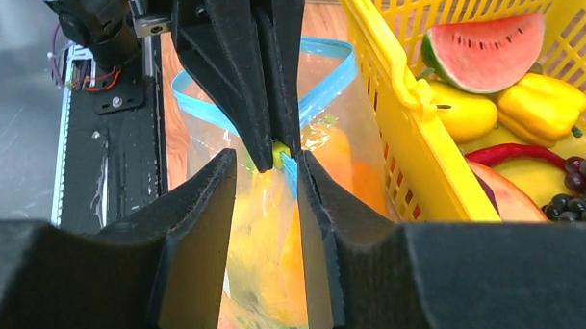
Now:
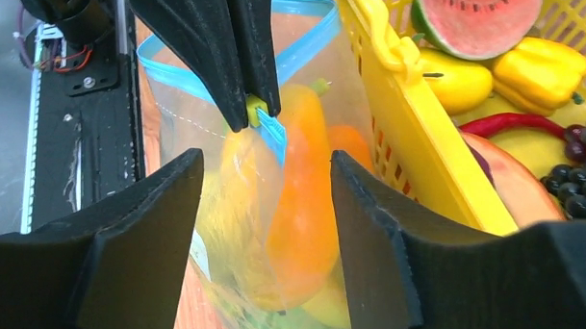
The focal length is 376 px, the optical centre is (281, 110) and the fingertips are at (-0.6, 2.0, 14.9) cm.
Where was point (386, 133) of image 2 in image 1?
[399, 160]
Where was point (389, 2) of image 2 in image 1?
[403, 39]
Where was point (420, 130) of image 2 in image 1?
[433, 160]
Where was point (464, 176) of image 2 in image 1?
[471, 203]
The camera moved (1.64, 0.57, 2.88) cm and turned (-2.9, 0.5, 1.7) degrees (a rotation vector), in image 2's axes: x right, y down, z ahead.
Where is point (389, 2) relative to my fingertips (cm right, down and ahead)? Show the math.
Same point in image 1: (403, 39)
Lens distortion: small
With the camera's turn undone = (403, 39) rotated by (2.9, -0.5, -1.7) degrees = (398, 16)
Disparity in y = 16 - 2 = 14 px
Pixels from centre = 16 - 110 = -94 px
Depth = (focal length * move down - pixels from centre * move ahead) / disparity = (376 * 0.57 - (-94) * 2.88) / 14 = (214.32 - (-270.72)) / 14 = 485.04 / 14 = 34.6 cm
Right of the camera = (x - centre x) * depth / focal length = (389 - 281) * 34.6 / 376 = 9.9 cm
Down from the camera = (y - centre y) * depth / focal length = (2 - 110) * 34.6 / 376 = -9.9 cm
From the fingertips = (right, down, depth) - fingertips = (9.9, -9.9, 34.6) - (-0.6, 2.0, 14.9) = (10.5, -11.9, 19.7) cm
Between the fingers? no
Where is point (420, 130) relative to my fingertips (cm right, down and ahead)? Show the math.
Same point in image 1: (433, 160)
Lens distortion: small, but the parallax is too slight for a reliable depth
Depth by eye ~ 18.4 cm
Right of the camera = (x - centre x) * depth / focal length = (420 - 281) * 18.4 / 376 = 6.8 cm
Down from the camera = (y - centre y) * depth / focal length = (130 - 110) * 18.4 / 376 = 1.0 cm
From the fingertips = (right, down, depth) - fingertips = (6.8, 1.0, 18.4) - (-0.6, 2.0, 14.9) = (7.4, -1.0, 3.5) cm
Between the fingers? no
